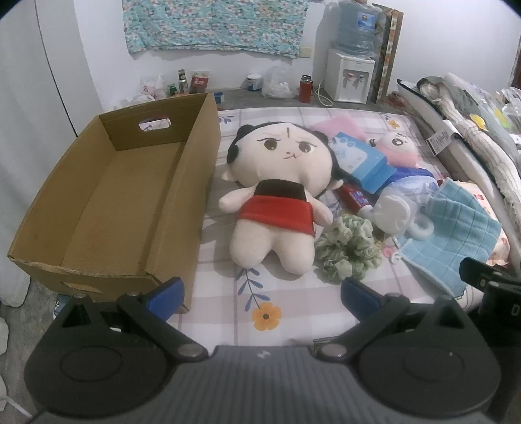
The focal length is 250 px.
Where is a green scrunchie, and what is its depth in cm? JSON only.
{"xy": [346, 249], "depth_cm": 28.5}
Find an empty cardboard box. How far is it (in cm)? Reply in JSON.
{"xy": [107, 202], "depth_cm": 38.0}
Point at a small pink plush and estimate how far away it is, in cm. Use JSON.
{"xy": [399, 146], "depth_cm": 38.6}
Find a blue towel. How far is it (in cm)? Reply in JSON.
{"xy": [456, 237], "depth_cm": 29.7}
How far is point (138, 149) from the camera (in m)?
0.47
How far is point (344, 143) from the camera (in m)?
0.41
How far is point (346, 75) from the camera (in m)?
1.35
